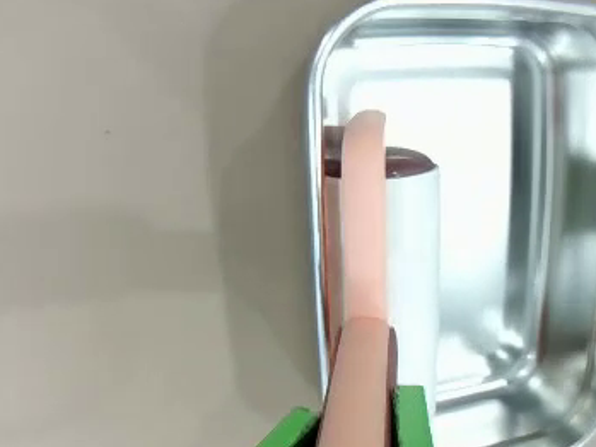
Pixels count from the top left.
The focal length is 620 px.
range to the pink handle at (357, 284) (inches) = 7.2
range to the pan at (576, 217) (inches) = 9.7
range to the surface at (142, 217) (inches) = 9.2
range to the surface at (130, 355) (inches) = 9.7
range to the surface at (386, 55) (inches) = 9.1
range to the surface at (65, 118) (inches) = 8.6
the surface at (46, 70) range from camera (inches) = 8.3
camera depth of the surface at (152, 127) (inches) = 8.9
